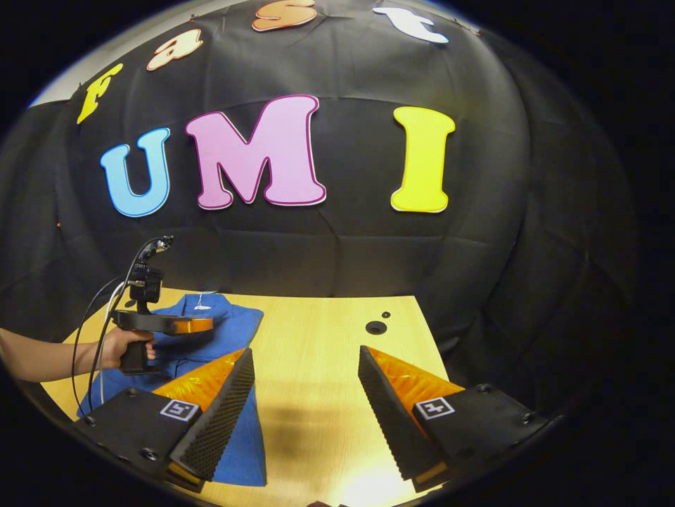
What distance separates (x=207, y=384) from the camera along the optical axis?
0.09 meters

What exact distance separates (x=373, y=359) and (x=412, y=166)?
0.52 metres

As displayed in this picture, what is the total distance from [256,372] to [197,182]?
57.4cm

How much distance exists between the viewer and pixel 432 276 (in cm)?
68.6

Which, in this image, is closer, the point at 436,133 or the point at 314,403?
the point at 314,403

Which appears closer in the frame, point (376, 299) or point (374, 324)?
point (374, 324)

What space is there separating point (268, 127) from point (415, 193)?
403mm

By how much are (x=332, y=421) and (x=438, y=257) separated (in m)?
0.57

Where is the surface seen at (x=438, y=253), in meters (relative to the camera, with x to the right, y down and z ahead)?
(0.311, -0.003, 0.642)

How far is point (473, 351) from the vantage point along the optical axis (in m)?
0.71

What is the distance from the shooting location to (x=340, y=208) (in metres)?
0.56

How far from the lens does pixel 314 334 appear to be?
1.750ft

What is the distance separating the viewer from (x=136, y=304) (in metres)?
0.55

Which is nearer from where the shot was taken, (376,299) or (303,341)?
(303,341)

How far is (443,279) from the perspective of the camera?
2.273 feet

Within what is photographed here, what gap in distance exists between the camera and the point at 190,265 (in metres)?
0.65

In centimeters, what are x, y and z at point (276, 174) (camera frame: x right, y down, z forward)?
(-14.2, -22.1, 50.5)
